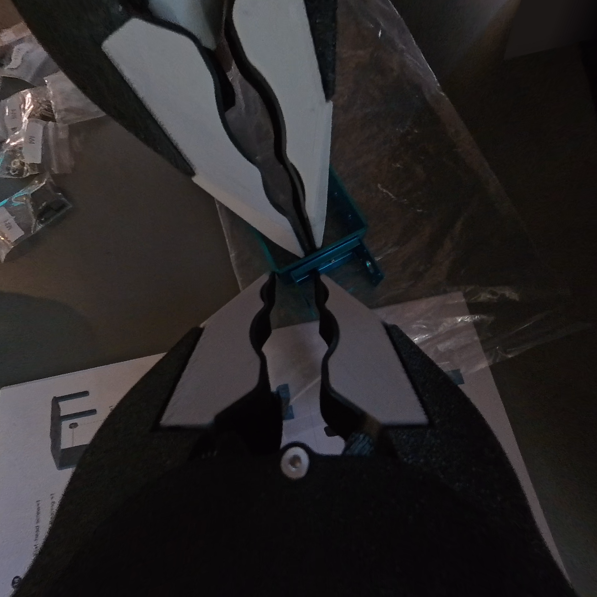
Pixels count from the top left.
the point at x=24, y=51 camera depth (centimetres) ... 21
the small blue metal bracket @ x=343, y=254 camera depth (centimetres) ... 15
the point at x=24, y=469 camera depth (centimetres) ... 15
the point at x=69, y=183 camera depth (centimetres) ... 19
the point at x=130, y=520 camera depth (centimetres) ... 4
